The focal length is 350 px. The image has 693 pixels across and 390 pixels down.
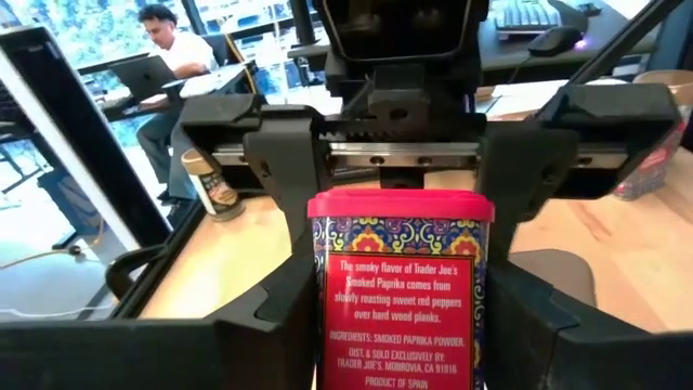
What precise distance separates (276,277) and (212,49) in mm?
2851

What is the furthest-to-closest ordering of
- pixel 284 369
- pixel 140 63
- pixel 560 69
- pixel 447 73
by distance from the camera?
pixel 140 63 → pixel 560 69 → pixel 447 73 → pixel 284 369

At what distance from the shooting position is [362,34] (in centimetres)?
12.2

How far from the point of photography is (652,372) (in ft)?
0.136

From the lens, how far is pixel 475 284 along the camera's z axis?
0.261 feet

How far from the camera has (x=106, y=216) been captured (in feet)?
3.944

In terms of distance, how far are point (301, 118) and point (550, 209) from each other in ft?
1.287

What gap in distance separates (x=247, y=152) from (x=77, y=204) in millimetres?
2808

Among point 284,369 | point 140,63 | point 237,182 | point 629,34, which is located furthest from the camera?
point 140,63

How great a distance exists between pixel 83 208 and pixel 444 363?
289.6cm

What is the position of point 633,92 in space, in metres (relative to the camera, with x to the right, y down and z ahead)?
(0.094, -0.035, 0.115)

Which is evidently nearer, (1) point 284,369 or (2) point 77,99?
(1) point 284,369

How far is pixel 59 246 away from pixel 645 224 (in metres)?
3.020

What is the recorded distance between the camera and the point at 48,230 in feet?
8.395

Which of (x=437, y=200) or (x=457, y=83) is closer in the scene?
(x=437, y=200)

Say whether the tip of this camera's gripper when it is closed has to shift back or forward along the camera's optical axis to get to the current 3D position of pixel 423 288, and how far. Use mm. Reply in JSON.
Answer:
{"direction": "back", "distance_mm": 30}

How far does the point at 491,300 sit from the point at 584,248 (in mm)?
357

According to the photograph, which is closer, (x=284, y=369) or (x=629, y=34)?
(x=284, y=369)

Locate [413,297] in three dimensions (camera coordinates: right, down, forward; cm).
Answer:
(1.4, 2.2, 8.0)

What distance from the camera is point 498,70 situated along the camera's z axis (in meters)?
0.775

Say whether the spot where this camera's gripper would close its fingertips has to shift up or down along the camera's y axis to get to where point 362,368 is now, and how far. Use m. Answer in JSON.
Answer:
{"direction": "down", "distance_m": 0.019}

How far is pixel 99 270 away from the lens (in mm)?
2044

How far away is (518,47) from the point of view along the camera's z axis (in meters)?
0.822

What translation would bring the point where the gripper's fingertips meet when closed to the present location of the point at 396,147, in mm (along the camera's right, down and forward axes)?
(9, -40, 35)

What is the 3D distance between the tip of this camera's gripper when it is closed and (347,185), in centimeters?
46.0

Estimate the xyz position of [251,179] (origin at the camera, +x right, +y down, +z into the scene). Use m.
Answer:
(-0.051, -0.010, 0.182)

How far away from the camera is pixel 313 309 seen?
83 mm
